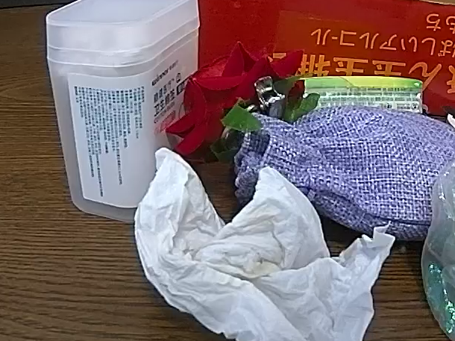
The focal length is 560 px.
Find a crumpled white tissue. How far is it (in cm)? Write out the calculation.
Location: (259, 272)
Edges: (135, 214), (362, 337)
Apparent size = √((362 - 135)² + (337 - 214)²) = 258 px
Actual size ≈ 7.9 cm
Depth = focal length × actual size / apparent size = 560 × 7.9 / 258 = 17.1 cm
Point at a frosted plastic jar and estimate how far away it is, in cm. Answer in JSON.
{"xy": [124, 93], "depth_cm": 18.6}
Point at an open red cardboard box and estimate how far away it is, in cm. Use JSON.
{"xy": [371, 30], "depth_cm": 27.3}
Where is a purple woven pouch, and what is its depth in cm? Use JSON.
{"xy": [352, 168], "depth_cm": 19.2}
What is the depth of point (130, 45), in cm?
17.9
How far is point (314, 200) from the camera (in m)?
0.192
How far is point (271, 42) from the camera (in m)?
0.281
